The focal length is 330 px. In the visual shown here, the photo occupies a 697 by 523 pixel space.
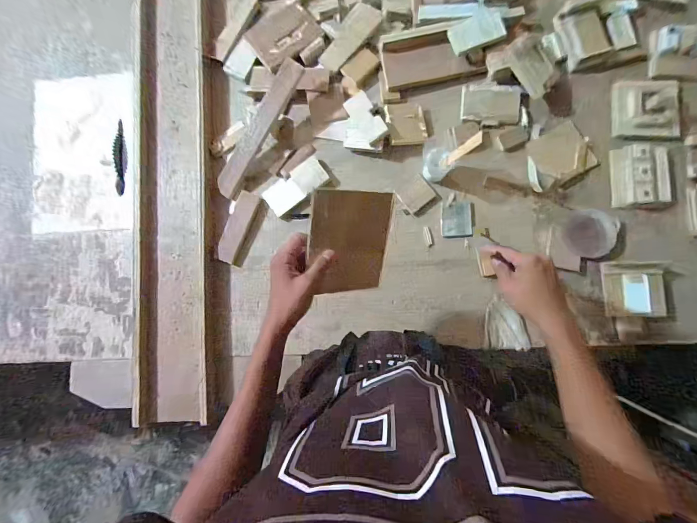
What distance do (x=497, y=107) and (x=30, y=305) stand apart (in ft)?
3.815

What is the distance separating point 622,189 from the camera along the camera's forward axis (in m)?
0.668

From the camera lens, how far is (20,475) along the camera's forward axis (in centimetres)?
189.4

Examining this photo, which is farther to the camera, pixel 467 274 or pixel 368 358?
pixel 467 274

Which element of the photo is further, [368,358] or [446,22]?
[446,22]

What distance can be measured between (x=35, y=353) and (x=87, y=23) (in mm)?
813

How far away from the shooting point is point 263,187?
2.363 feet

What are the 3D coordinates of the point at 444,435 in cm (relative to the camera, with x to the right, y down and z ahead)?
(7.3, 13.3, 24.9)

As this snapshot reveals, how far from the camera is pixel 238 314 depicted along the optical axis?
2.359ft

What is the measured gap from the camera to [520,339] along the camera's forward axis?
2.163ft

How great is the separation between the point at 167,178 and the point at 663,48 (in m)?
1.101

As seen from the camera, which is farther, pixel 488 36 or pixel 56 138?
pixel 56 138

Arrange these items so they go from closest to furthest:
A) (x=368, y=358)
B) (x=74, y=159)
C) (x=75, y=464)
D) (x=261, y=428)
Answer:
(x=261, y=428), (x=368, y=358), (x=74, y=159), (x=75, y=464)

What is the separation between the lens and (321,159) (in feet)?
2.385

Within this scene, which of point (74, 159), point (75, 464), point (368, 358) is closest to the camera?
point (368, 358)

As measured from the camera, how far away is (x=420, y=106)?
0.717 m

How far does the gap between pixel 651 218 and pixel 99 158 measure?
4.010 feet

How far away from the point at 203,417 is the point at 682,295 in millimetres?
997

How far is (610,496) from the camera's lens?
1.125ft

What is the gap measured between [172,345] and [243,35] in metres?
0.706

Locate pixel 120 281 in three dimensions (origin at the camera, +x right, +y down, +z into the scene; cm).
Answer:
(-53.0, 4.7, 75.6)

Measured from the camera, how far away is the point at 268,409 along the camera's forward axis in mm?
411

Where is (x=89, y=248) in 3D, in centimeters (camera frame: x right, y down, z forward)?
(-60.2, -3.1, 75.7)
